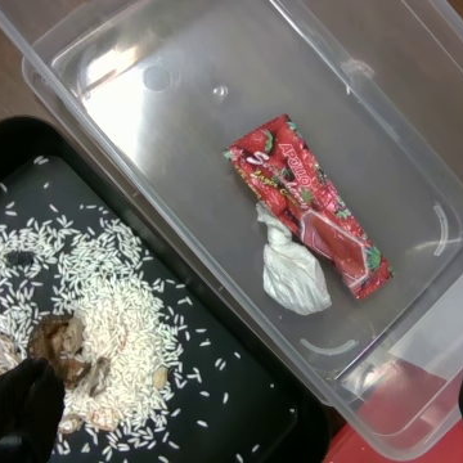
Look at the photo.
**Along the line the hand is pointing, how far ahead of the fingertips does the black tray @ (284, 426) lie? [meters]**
Estimated 0.122 meters.

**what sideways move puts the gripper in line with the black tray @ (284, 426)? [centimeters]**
That's 1.5 centimeters right.

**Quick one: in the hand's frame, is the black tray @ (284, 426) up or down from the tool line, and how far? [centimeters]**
Move the gripper 16.6 centimeters down.

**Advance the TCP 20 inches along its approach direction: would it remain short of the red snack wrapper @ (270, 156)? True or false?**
false

